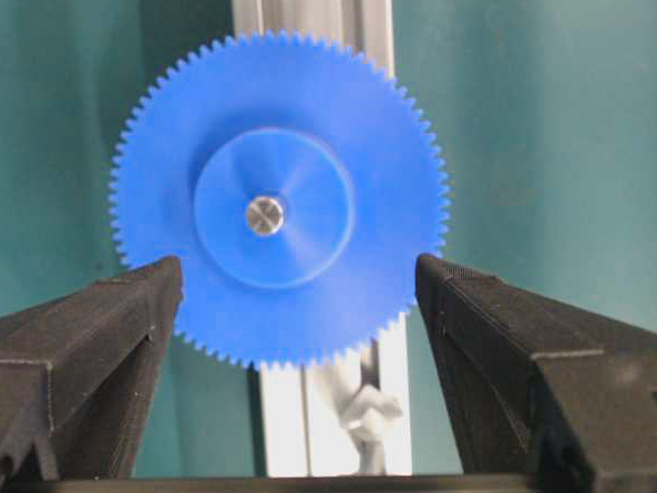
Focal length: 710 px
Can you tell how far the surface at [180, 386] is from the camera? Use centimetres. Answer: Around 32.8 cm.
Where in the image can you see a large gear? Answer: [310, 280]
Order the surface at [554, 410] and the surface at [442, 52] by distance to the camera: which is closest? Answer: The closer one is the surface at [554, 410].
